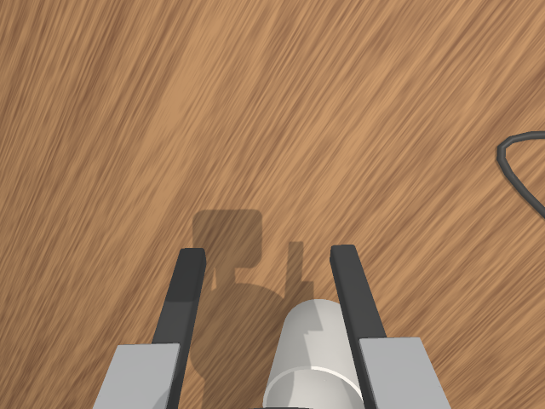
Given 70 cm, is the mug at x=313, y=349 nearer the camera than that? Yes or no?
yes
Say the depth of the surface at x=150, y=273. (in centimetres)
~40.5 cm
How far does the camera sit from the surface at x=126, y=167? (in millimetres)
~380 mm
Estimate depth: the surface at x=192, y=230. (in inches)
~15.0 in
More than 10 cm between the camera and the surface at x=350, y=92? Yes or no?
yes
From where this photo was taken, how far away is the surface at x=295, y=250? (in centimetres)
~36.5 cm
